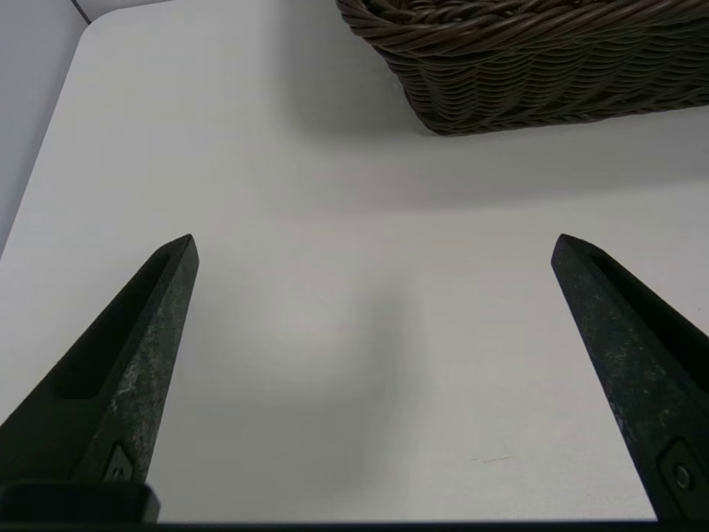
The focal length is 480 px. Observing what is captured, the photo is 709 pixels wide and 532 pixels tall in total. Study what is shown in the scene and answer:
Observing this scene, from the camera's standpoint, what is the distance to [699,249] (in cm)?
22.6

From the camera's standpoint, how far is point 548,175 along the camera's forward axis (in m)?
0.254

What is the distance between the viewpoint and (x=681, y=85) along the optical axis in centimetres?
23.7

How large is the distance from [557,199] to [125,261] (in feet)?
0.779

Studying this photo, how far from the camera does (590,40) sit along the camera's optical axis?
0.597ft

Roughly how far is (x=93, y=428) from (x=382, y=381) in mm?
164

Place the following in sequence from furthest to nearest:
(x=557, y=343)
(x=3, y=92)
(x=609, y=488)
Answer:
(x=3, y=92) > (x=557, y=343) > (x=609, y=488)

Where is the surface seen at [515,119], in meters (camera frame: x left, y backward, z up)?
(-0.086, -0.259, 0.079)

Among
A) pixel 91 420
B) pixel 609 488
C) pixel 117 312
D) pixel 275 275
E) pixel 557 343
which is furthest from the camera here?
pixel 275 275

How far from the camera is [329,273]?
9.69 inches

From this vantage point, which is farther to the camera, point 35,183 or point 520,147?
point 35,183

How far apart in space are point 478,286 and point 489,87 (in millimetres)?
93

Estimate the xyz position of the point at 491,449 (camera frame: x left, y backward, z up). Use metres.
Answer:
(-0.057, -0.202, -0.077)

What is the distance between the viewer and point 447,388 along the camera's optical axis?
0.703 ft

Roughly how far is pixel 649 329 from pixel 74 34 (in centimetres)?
43.4

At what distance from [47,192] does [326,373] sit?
22.1 cm

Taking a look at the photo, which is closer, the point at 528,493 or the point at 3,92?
the point at 528,493

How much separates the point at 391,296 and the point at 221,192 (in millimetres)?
120

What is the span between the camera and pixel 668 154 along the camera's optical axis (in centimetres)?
25.0

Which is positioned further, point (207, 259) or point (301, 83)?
point (301, 83)

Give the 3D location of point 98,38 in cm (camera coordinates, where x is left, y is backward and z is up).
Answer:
(19.9, -35.7, 17.7)

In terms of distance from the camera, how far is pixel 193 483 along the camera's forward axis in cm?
21.1

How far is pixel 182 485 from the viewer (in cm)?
21.1
